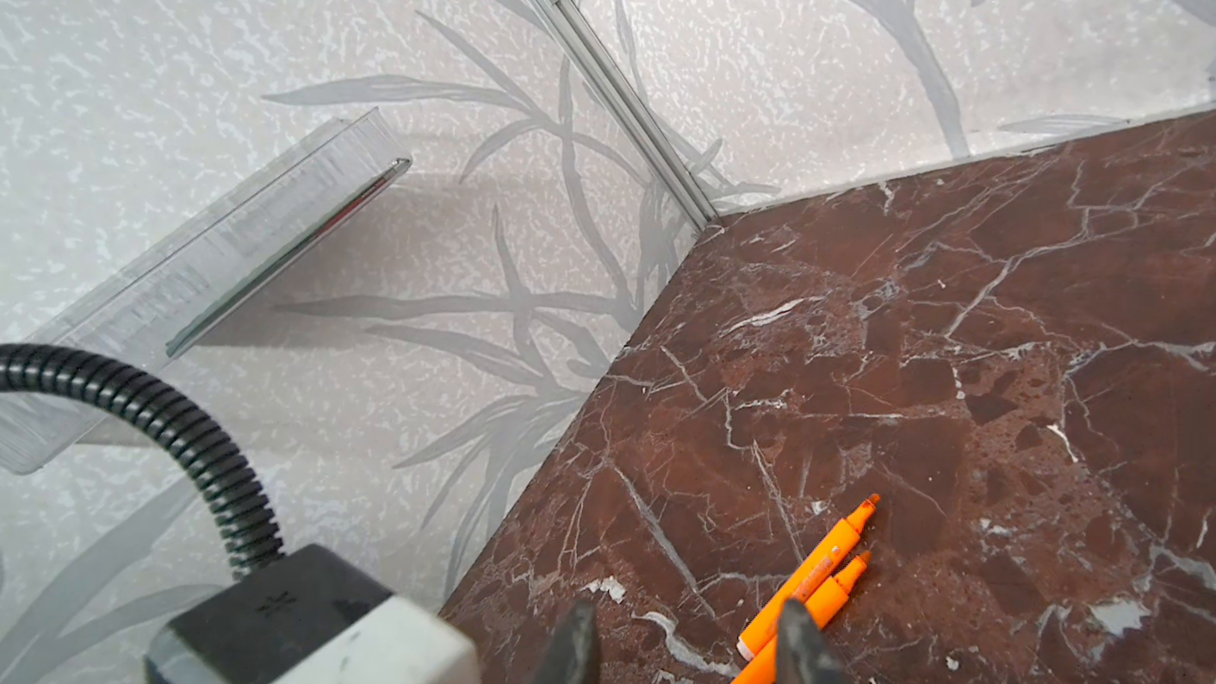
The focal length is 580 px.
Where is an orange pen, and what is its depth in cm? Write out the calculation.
Location: (840, 540)
Edges: (741, 653), (880, 497)
Size in the image = √((880 − 741)² + (653 − 497)²) = 209 px
Physical size ≈ 12.2 cm
Depth = focal length × physical size ÷ size in the image = 580 × 12.2 ÷ 209 = 33.9 cm
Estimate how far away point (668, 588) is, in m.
0.433
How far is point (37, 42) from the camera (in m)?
0.481
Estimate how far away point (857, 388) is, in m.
0.455
